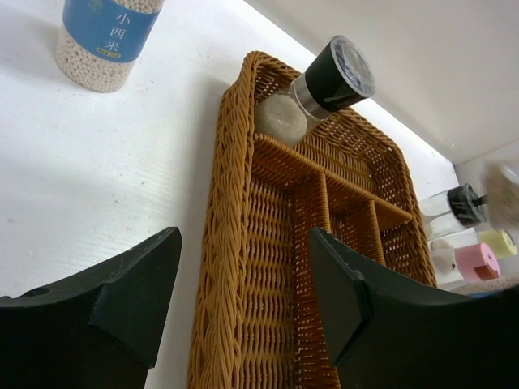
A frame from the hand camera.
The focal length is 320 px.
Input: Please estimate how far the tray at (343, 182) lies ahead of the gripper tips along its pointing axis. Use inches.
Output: ~6 inches
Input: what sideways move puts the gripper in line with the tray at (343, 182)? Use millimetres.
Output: right: 102 millimetres
